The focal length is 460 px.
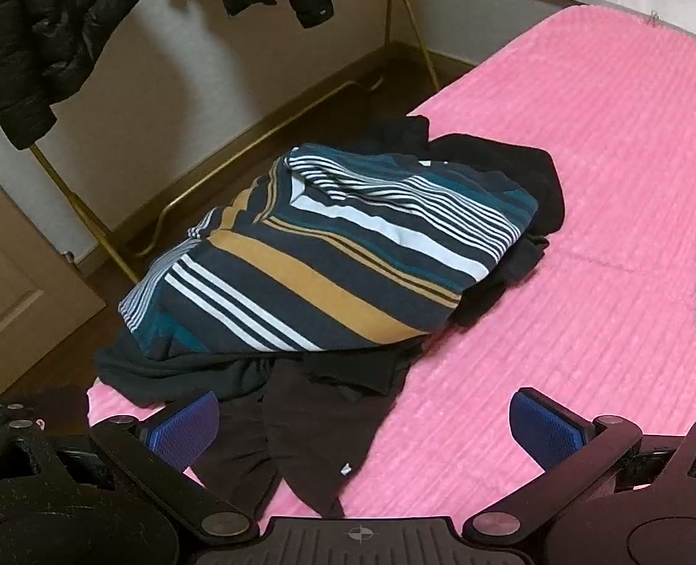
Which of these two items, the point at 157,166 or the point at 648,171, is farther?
the point at 157,166

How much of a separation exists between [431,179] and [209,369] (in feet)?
1.054

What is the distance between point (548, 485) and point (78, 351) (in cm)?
153.1

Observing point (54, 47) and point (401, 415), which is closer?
point (401, 415)

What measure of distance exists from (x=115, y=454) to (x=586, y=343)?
0.434 m

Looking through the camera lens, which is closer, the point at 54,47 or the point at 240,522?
the point at 240,522

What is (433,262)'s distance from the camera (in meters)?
0.435

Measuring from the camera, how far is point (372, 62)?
1.741 meters

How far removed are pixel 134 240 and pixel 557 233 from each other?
1.385 meters

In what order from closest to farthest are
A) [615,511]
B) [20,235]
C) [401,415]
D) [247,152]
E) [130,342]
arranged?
1. [615,511]
2. [401,415]
3. [130,342]
4. [20,235]
5. [247,152]

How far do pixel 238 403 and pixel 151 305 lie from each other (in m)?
0.161

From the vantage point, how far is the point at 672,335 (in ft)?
1.268

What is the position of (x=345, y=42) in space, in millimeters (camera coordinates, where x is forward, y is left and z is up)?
(1608, 16, 918)

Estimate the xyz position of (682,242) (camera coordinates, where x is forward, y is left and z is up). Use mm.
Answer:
(438, -388, 47)

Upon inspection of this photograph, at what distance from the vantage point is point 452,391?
1.372 ft

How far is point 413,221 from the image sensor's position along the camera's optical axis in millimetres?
455

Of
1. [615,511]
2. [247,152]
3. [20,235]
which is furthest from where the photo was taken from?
[247,152]

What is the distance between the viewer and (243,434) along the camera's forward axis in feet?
1.446

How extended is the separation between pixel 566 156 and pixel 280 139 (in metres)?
1.291

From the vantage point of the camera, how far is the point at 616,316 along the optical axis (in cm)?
41.5

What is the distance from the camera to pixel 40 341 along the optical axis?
1.275m

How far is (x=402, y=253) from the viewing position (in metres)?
0.441

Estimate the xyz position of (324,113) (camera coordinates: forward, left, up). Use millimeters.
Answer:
(1717, 94, 653)
